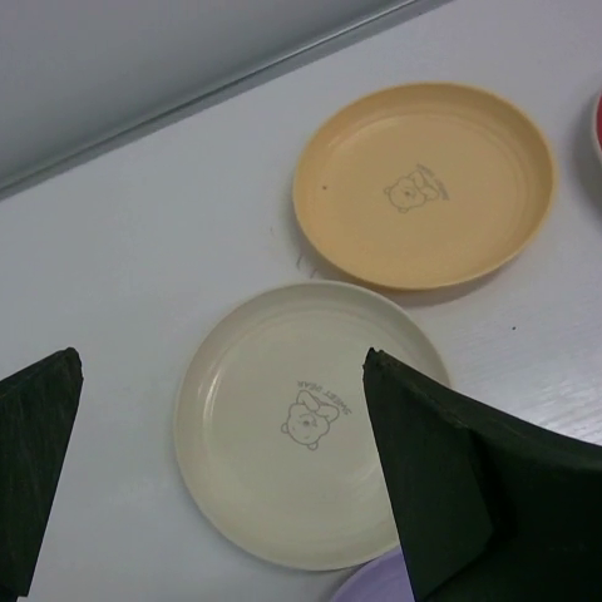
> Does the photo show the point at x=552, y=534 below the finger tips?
yes
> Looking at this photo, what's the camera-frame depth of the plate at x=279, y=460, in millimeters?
351
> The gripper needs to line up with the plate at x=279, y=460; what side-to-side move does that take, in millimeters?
right by 33
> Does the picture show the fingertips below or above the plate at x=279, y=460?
above
